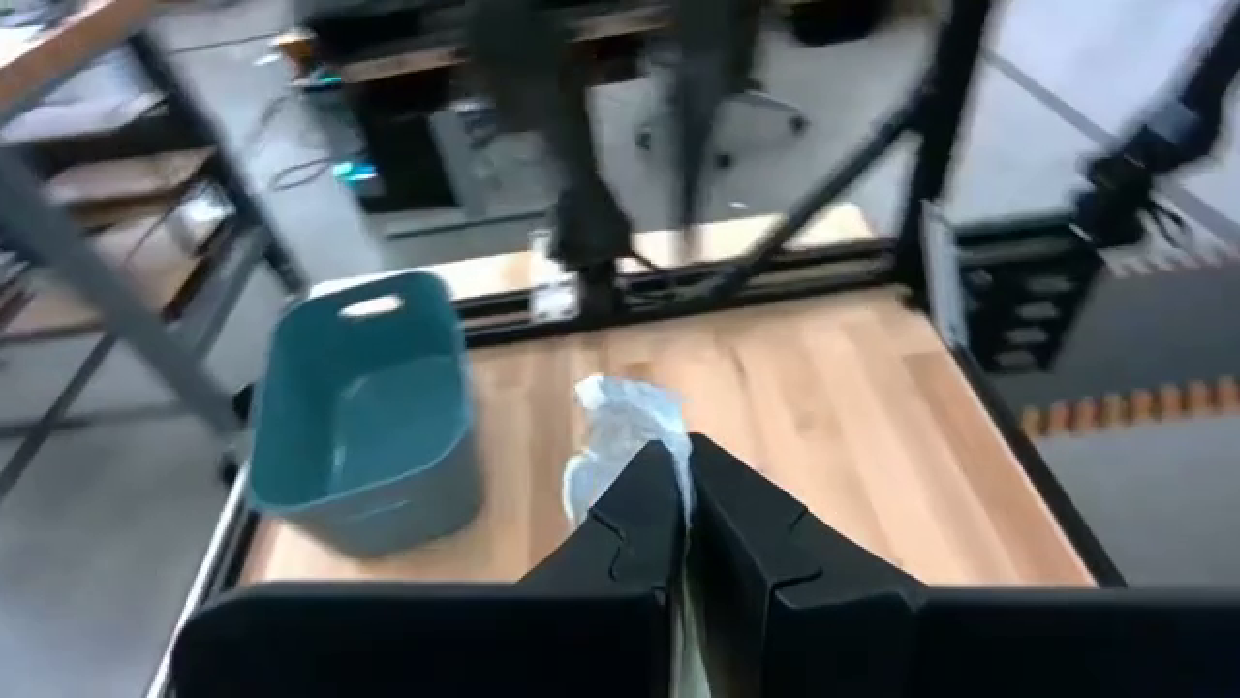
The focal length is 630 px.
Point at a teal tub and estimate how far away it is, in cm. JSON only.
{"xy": [369, 419], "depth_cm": 70.1}
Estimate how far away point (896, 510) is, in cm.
55.2
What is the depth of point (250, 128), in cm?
345.7
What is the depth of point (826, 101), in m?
2.877
